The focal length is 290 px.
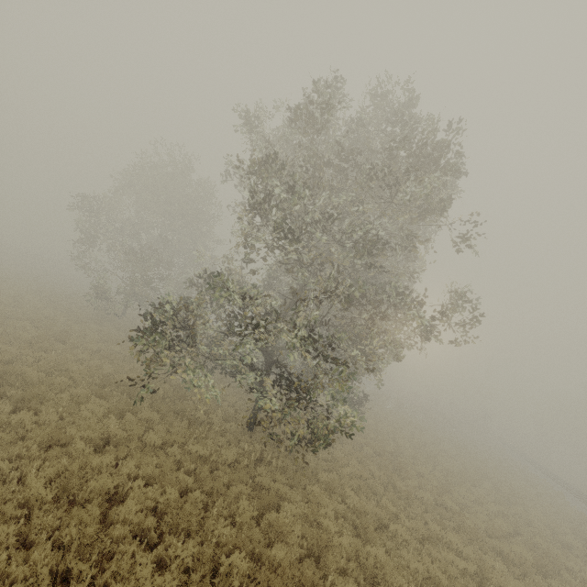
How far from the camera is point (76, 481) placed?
6500 millimetres

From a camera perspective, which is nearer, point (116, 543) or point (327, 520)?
point (116, 543)

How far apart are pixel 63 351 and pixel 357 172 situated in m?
16.1

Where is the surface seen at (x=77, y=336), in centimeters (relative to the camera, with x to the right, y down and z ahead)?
(-1302, 257, 1769)

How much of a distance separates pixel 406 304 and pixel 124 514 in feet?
32.5

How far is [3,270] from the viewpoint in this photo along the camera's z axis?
1112 inches

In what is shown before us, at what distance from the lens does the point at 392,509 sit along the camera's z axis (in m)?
10.6

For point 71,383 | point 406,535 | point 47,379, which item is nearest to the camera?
point 406,535

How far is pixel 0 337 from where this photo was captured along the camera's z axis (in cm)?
1331

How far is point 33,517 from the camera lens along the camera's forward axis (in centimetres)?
547

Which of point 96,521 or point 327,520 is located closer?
point 96,521

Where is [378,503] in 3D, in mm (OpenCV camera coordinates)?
(3435, 8485, 11883)

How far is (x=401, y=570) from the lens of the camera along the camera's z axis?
776cm

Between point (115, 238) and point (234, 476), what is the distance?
24861 mm

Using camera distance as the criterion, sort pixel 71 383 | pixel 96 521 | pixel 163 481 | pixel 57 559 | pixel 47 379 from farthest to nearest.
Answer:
pixel 71 383, pixel 47 379, pixel 163 481, pixel 96 521, pixel 57 559

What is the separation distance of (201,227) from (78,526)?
88.4 ft

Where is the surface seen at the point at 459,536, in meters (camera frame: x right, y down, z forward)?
(6.18, 9.01, 10.90)

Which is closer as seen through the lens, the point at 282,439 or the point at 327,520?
the point at 327,520

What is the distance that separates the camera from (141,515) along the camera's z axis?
249 inches

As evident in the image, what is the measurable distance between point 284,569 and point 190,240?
28.2 m
